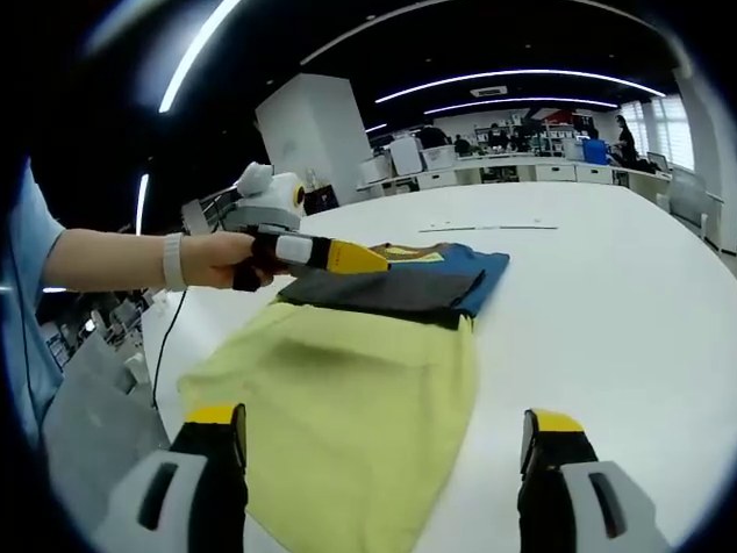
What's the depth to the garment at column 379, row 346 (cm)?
22.5
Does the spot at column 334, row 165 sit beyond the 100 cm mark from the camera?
yes
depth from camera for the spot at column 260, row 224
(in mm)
234
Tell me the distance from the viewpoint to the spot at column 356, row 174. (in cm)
293.5
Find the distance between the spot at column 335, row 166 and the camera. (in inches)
105.3
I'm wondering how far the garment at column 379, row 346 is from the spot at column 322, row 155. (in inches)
111.6
